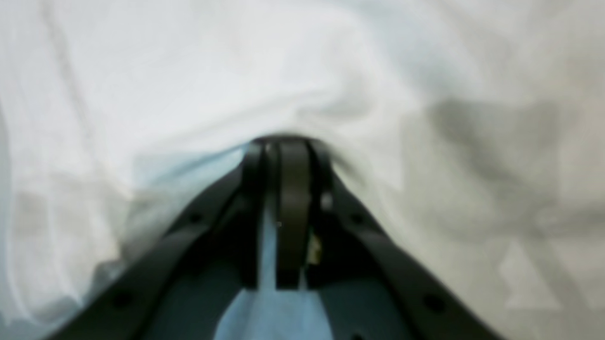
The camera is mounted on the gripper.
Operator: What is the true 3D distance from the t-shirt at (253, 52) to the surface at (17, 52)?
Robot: Around 3.0 inches.
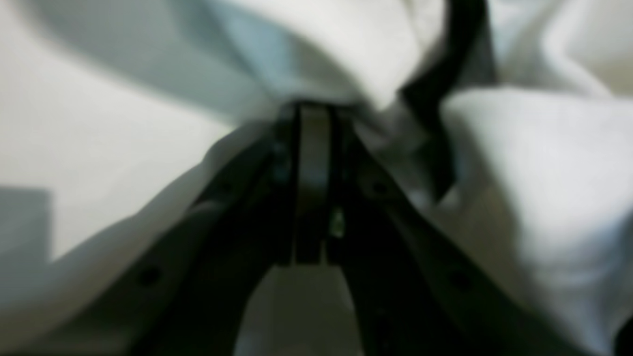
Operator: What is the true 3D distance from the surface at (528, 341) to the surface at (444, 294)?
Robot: Around 0.5 inches.
